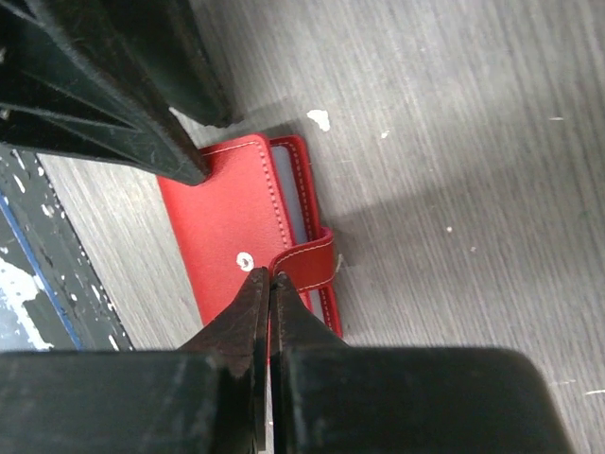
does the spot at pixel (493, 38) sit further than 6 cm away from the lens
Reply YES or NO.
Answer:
YES
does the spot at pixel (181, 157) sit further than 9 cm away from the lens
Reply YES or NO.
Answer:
YES
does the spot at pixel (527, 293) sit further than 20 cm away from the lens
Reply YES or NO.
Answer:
NO
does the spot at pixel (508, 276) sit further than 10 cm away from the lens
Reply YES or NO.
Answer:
YES
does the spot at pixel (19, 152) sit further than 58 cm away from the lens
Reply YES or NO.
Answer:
NO
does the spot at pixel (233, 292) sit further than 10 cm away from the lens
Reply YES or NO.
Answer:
YES
